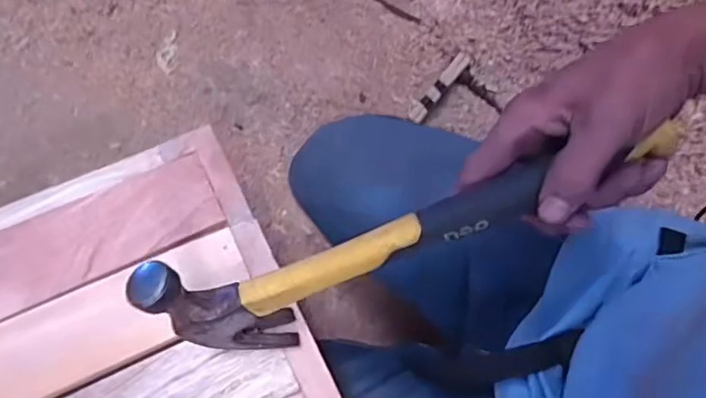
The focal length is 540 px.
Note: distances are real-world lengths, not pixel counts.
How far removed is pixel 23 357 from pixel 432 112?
2.257 feet

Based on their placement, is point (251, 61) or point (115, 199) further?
point (251, 61)

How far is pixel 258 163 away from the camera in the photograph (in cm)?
88.2

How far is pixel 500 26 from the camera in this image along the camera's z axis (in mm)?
897

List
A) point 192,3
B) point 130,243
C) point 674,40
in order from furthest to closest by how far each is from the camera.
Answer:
1. point 192,3
2. point 130,243
3. point 674,40

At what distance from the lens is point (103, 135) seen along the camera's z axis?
0.869 m

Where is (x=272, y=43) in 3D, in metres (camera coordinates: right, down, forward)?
(-0.140, -0.269, 0.937)

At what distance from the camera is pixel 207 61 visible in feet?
2.983

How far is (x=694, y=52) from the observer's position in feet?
1.024

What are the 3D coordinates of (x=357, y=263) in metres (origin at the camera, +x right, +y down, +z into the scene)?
(0.003, 0.041, 0.345)

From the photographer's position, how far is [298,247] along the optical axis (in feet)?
2.787

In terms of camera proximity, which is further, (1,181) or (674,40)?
(1,181)

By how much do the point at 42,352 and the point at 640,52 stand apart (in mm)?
456

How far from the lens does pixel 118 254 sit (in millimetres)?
439

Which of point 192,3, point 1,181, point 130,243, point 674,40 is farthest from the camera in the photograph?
point 192,3

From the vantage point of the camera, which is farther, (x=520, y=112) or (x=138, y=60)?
(x=138, y=60)

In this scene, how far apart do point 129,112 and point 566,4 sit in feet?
2.325

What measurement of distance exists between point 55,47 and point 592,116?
0.890 m

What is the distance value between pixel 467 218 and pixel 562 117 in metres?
0.083

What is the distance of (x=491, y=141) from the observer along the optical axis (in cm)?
33.8

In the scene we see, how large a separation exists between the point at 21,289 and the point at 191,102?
1.716 feet

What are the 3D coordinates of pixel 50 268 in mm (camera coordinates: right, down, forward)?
(-242, 55, 432)

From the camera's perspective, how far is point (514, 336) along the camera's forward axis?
1.500 feet
